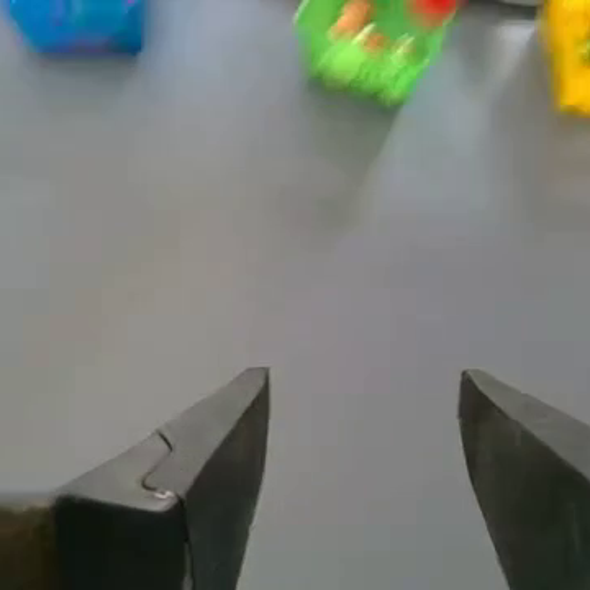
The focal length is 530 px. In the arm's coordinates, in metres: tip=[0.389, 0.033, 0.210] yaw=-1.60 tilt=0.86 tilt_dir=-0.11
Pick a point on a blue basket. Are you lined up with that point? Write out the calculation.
Blue basket: at (66, 25)
Spot straight below the gripper: (301, 519)
Offset right in the image ≈ -0.194 m
Offset up in the image ≈ 0.361 m
Image right, in the arm's axes = (cos(yaw), sin(yaw)) = (cos(-1.60), sin(-1.60)) = (-0.029, -1.000)
Image up, in the arm's axes = (-sin(yaw), cos(yaw)) = (1.000, -0.029)
Move = offset right × image right + offset up × image up = -0.194 × (-0.029, -1.000) + 0.361 × (1.000, -0.029) = (0.367, 0.184) m
New position = tip + move = (0.389, 0.033) + (0.367, 0.184) = (0.756, 0.217) m
Distance to move = √(0.367² + 0.184²) = 0.411 m
Lined up (within 0.02 m)? 0.411 ≥ 0.02, so no
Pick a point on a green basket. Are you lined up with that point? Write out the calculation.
Green basket: at (379, 74)
Spot straight below the gripper: (301, 519)
Offset right in the image ≈ 0.057 m
Offset up in the image ≈ 0.328 m
Image right, in the arm's axes = (cos(yaw), sin(yaw)) = (cos(-1.60), sin(-1.60)) = (-0.029, -1.000)
Image up, in the arm's axes = (-sin(yaw), cos(yaw)) = (1.000, -0.029)
Move = offset right × image right + offset up × image up = 0.057 × (-0.029, -1.000) + 0.328 × (1.000, -0.029) = (0.326, -0.067) m
New position = tip + move = (0.389, 0.033) + (0.326, -0.067) = (0.715, -0.034) m
Distance to move = √(0.326² + (-0.067)²) = 0.333 m
Lined up (within 0.02 m)? 0.333 ≥ 0.02, so no
